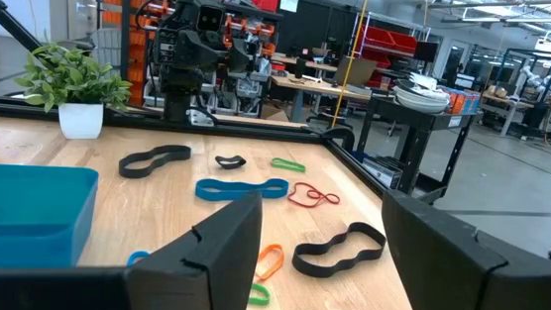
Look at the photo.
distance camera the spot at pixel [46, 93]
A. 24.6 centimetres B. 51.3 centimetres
B
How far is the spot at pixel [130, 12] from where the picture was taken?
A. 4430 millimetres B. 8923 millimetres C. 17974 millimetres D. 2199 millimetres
D
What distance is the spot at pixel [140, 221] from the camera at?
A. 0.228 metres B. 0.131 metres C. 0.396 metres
C
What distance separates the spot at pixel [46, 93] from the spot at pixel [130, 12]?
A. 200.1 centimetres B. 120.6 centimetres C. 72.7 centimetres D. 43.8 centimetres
A
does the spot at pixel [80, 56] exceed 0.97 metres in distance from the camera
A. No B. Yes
A
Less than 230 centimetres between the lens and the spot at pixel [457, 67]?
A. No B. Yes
A
